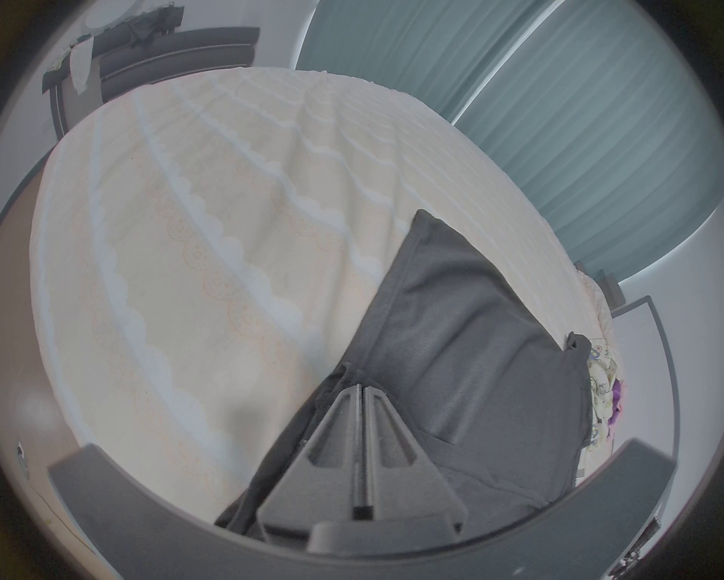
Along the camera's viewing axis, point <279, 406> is 92 millimeters out.
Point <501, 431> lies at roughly 135 millimeters from the camera.
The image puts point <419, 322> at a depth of 145 millimeters.
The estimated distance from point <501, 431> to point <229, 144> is 397 millimeters.
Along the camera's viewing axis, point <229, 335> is 96 millimeters out.
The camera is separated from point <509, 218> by 406 millimeters.
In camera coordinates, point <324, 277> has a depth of 135 millimeters.
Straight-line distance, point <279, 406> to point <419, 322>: 110 millimeters.
